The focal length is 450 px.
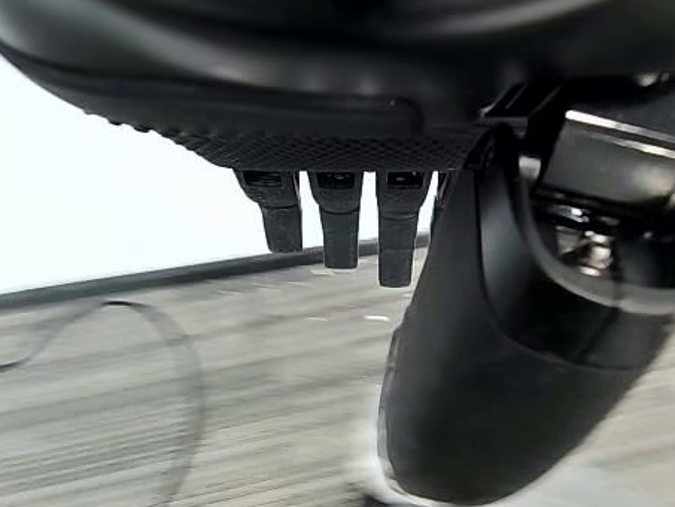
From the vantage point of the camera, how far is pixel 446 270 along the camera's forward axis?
66 mm

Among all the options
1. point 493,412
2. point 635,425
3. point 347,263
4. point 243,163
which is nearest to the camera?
point 493,412

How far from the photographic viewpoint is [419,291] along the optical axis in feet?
0.248

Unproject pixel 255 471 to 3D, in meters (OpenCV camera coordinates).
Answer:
(-0.096, 0.258, 0.551)

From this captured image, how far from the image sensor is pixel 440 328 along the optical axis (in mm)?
69

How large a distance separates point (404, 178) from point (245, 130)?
0.056 m

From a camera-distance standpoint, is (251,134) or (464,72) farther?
(251,134)

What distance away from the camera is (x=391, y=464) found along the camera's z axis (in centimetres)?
9.6

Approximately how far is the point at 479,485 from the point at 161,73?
84mm

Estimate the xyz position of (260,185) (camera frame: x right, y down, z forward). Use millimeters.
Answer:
(-21, -18, 123)

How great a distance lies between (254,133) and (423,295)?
3.8 cm

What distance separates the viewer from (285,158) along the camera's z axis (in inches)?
3.48

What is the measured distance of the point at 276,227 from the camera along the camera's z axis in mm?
159

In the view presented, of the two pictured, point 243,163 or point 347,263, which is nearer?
point 243,163

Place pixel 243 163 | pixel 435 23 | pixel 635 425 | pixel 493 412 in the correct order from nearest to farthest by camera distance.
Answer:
pixel 435 23, pixel 493 412, pixel 243 163, pixel 635 425

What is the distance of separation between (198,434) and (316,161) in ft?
1.789

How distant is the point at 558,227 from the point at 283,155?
0.052 m

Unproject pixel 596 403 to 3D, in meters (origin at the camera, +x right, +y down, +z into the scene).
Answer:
(0.037, 0.021, 0.062)

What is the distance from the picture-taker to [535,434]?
0.069 meters

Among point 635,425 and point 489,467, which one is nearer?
point 489,467

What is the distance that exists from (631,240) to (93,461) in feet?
2.074

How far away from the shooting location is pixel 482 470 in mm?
79

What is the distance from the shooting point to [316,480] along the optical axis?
551 millimetres
